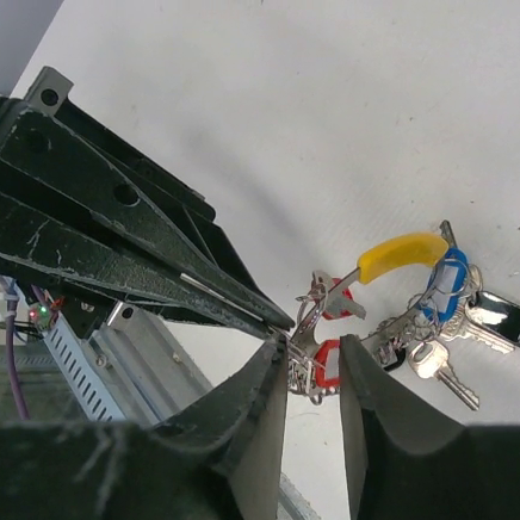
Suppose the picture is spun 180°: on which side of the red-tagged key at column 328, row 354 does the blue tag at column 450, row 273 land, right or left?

Left.

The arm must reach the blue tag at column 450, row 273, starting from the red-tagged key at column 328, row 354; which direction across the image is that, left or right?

Right.

